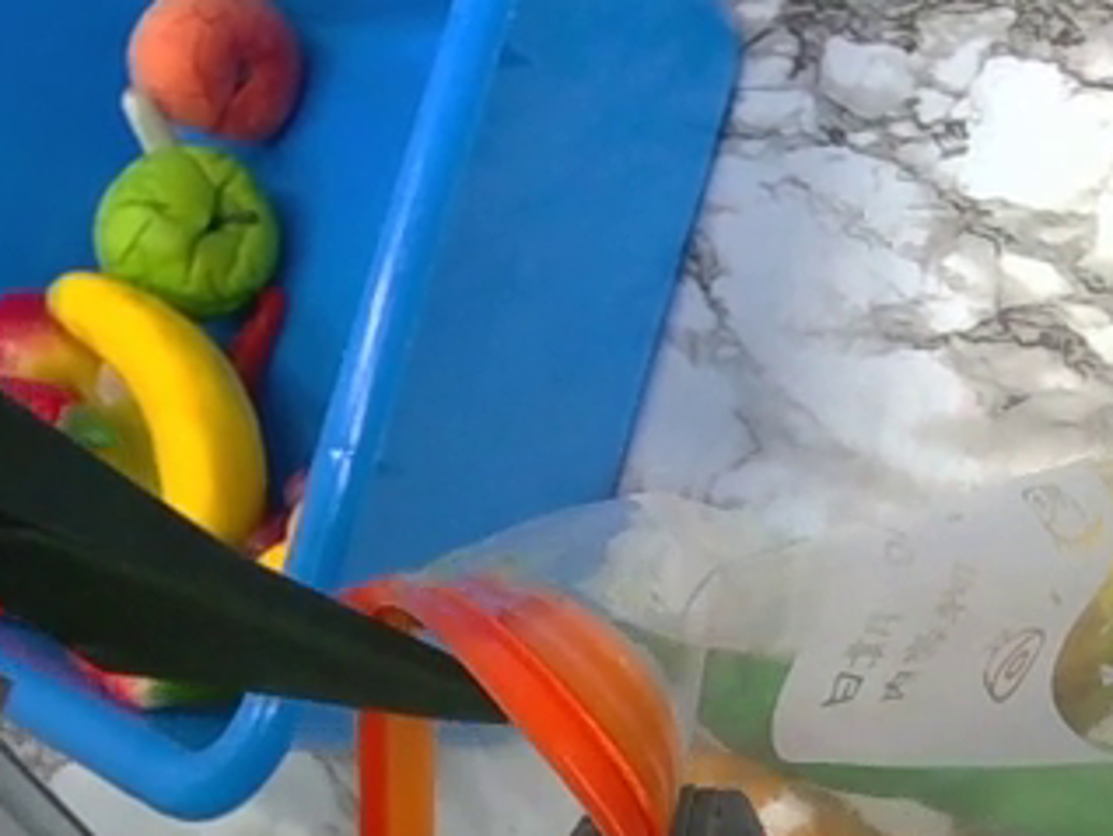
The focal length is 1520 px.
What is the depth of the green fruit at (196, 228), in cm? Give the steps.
Real span ≈ 6.6 cm
Edge pixels: (111, 188), (275, 266)
Span in the image = √((275 - 111)² + (266 - 188)²) = 182 px
Distance = focal length × real span / span in the image = 1520 × 6.6 / 182 = 55.1 cm
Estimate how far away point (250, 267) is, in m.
0.588
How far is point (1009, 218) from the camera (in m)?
0.415
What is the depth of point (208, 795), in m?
0.376
